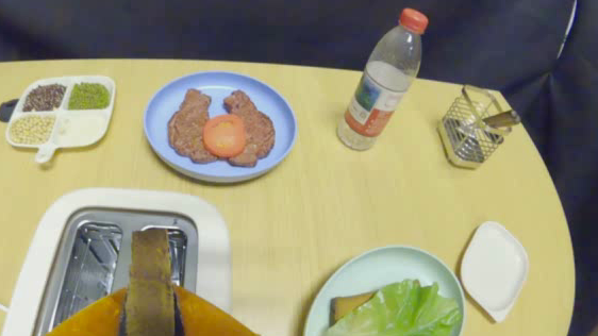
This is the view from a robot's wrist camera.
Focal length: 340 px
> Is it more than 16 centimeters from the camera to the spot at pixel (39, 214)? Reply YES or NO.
YES.
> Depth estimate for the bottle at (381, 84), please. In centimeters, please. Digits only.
40.5
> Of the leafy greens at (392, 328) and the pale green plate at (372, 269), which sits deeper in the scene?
pale green plate
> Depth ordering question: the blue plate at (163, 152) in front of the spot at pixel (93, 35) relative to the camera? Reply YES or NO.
YES.
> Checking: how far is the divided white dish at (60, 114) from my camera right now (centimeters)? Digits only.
37.1
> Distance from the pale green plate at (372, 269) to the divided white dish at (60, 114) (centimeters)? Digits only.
45.6
